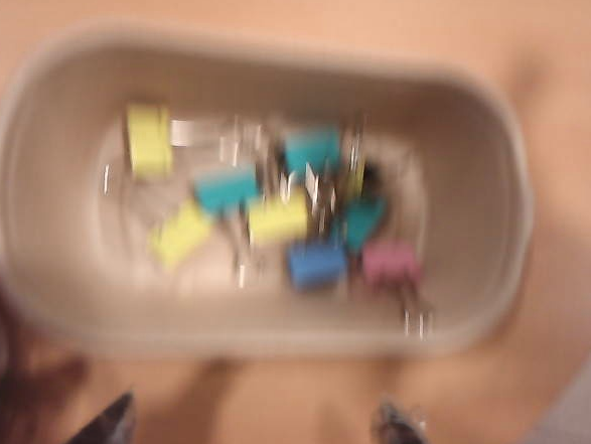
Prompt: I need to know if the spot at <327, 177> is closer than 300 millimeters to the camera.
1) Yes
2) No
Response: 1) Yes

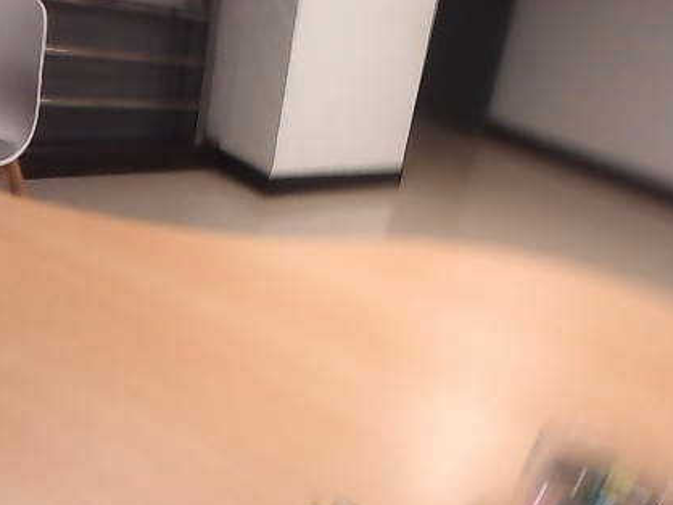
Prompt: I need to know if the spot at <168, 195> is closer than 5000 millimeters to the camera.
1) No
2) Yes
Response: 2) Yes

